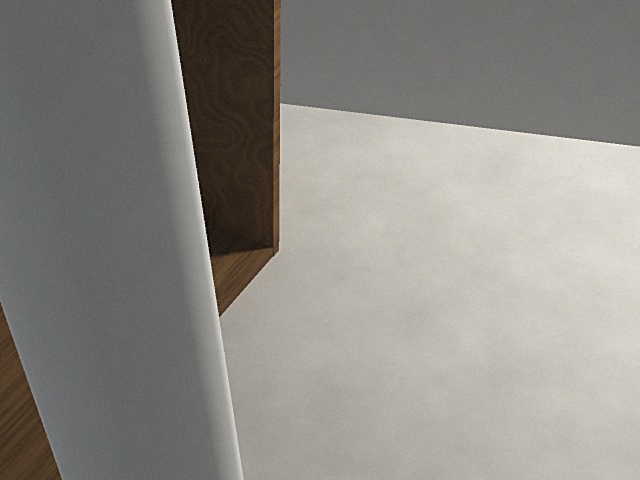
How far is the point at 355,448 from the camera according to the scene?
890mm

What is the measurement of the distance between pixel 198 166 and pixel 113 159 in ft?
2.501

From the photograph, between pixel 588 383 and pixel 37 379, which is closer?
pixel 37 379

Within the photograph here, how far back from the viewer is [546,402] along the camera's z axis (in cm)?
92.8

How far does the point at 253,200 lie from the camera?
1022 mm

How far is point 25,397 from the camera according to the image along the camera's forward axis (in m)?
0.907

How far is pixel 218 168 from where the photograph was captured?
1.021 metres

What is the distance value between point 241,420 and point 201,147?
0.224 m

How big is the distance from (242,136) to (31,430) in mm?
264

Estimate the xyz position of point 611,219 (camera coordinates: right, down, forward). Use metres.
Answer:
(0.237, -0.017, 1.094)

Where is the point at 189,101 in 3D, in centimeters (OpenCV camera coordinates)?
(-9.7, -10.3, 99.6)

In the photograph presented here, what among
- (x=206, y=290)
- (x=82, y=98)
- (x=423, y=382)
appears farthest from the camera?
(x=423, y=382)

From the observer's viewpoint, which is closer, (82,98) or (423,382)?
(82,98)

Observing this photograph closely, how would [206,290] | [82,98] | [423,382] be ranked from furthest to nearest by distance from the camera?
1. [423,382]
2. [206,290]
3. [82,98]

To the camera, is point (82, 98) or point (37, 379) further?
point (37, 379)

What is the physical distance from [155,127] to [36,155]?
1.00 inches

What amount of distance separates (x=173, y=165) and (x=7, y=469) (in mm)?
614

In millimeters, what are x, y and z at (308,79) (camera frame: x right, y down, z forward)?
(-22, -308, 2576)

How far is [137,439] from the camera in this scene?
0.342 meters

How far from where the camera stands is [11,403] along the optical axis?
0.902m

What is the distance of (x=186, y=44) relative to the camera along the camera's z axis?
966 mm

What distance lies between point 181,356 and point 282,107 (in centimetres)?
89.9

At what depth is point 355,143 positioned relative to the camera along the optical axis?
3.844 ft
